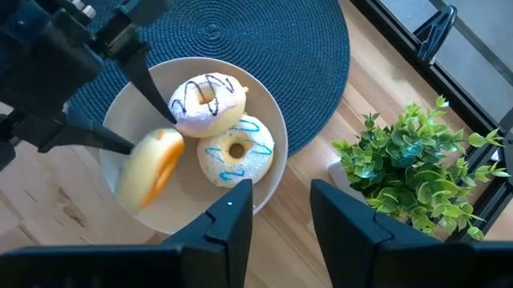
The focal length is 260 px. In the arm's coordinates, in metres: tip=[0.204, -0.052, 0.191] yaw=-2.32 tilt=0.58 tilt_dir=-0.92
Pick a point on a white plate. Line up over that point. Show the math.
White plate: pixel (268, 180)
Spot straight below the gripper: (249, 197)
Offset right in the picture ≈ 0.019 m
Offset up in the picture ≈ 0.018 m
Picture right, in the arm's axes = (cos(yaw), sin(yaw)) = (cos(-2.32), sin(-2.32)) = (-0.681, -0.732)
Picture up, in the arm's axes = (-sin(yaw), cos(yaw)) = (0.732, -0.681)
Move = offset right × picture right + offset up × picture up = 0.019 × (-0.681, -0.732) + 0.018 × (0.732, -0.681) = (0.000, -0.026) m
Goal = tip + move = (0.204, -0.052) + (0.000, -0.026) = (0.204, -0.078) m
Distance to move = √(0.000² + (-0.026)²) = 0.026 m
Lined up before moving (within 0.02 m)? 0.026 ≥ 0.02, so no
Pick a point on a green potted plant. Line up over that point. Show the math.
Green potted plant: pixel (409, 167)
Spot straight below the gripper: (249, 197)
Offset right in the picture ≈ 0.120 m
Offset up in the picture ≈ 0.022 m
Picture right, in the arm's axes = (cos(yaw), sin(yaw)) = (cos(-2.32), sin(-2.32)) = (-0.681, -0.732)
Picture up, in the arm's axes = (-sin(yaw), cos(yaw)) = (0.732, -0.681)
Move = offset right × picture right + offset up × picture up = 0.120 × (-0.681, -0.732) + 0.022 × (0.732, -0.681) = (-0.066, -0.103) m
Goal = tip + move = (0.204, -0.052) + (-0.066, -0.103) = (0.138, -0.155) m
Distance to move = √((-0.066)² + (-0.103)²) = 0.122 m
Lined up before moving (within 0.02 m)? 0.122 ≥ 0.02, so no
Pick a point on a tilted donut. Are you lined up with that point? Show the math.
Tilted donut: pixel (148, 167)
Spot straight below the gripper: (249, 197)
Offset right in the picture ≈ -0.093 m
Offset up in the picture ≈ 0.022 m
Picture right, in the arm's axes = (cos(yaw), sin(yaw)) = (cos(-2.32), sin(-2.32)) = (-0.681, -0.732)
Picture up, in the arm's axes = (-sin(yaw), cos(yaw)) = (0.732, -0.681)
Move = offset right × picture right + offset up × picture up = -0.093 × (-0.681, -0.732) + 0.022 × (0.732, -0.681) = (0.079, 0.053) m
Goal = tip + move = (0.204, -0.052) + (0.079, 0.053) = (0.283, 0.001) m
Distance to move = √(0.079² + 0.053²) = 0.095 m
Lined up (within 0.02 m)? 0.095 ≥ 0.02, so no
